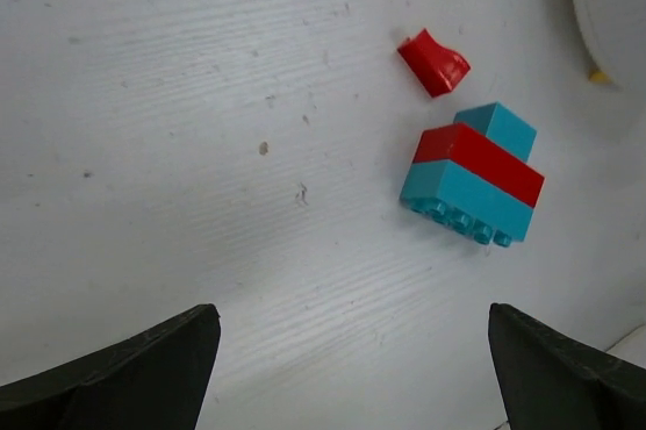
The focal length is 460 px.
Query: how long is the teal lego at (495, 121) actually, not in the image
Result: roughly 3.7 cm
Query: Please estimate how far the teal lego at (495, 121) lies from the red block at (456, 142).
Result: roughly 2.7 cm
Query: Estimate how far from the lens the red block at (456, 142) is.
Result: roughly 21.5 cm
